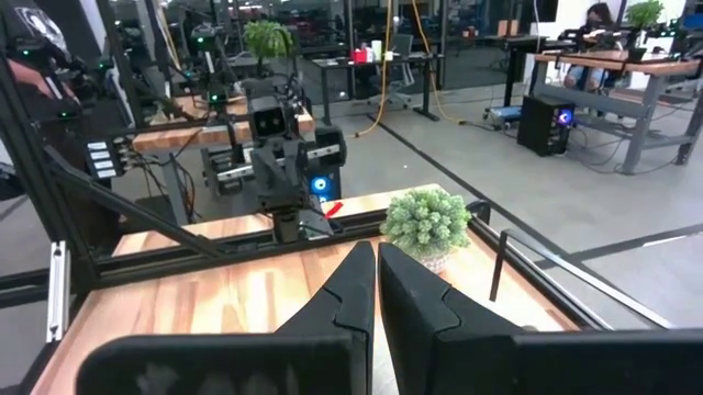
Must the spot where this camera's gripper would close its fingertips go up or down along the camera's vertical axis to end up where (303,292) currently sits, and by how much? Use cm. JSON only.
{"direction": "down", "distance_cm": 14.3}

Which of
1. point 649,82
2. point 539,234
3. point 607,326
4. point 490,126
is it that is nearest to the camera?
point 607,326

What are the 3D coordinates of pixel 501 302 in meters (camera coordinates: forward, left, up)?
(0.548, -0.234, -0.164)

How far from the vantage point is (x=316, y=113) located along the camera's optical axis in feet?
17.45

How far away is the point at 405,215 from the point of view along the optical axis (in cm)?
57.5

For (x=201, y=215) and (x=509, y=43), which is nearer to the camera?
(x=201, y=215)

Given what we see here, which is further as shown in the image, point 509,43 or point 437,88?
point 437,88

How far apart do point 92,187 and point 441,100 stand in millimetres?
5515

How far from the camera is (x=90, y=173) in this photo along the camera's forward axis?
5.222 feet

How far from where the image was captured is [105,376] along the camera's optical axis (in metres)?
0.04

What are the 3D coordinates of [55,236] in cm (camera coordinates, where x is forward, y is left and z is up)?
(57.0, 47.3, -6.6)

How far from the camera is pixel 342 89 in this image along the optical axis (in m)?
5.17

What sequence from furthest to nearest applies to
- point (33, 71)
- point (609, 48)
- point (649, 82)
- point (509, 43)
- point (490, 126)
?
point (490, 126)
point (509, 43)
point (609, 48)
point (649, 82)
point (33, 71)

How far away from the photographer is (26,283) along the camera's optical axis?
0.63 metres

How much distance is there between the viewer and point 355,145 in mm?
4107

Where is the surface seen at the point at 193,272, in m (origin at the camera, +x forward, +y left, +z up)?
(0.662, 0.289, -0.143)

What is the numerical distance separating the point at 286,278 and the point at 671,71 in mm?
3312

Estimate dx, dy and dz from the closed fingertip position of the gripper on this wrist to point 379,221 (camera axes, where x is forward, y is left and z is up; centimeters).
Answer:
(65.6, -5.4, -3.6)

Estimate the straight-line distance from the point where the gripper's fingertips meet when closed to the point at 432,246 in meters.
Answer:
0.46

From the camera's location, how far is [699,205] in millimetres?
2439

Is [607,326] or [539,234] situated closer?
[607,326]

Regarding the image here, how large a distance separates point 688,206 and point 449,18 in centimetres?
355.7

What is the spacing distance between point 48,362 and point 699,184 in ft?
12.52

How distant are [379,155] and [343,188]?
2.763 feet

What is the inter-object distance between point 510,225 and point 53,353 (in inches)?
94.58

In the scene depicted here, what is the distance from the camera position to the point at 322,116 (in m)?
5.17

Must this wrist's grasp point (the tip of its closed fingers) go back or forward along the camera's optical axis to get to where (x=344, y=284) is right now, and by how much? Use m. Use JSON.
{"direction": "back", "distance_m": 0.033}
